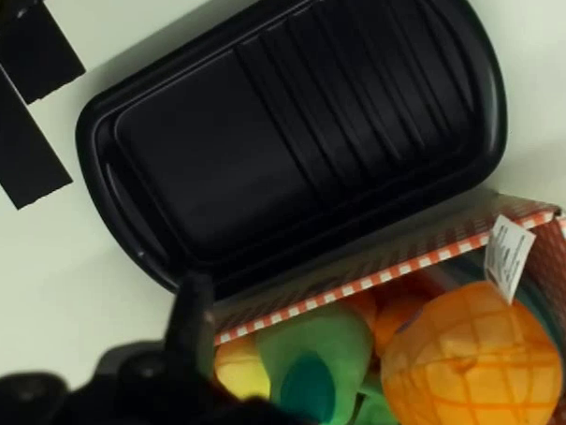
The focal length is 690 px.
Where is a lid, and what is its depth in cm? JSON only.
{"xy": [314, 121], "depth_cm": 43.5}
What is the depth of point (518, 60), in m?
0.406
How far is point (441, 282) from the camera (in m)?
0.412
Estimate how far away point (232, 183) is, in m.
0.457
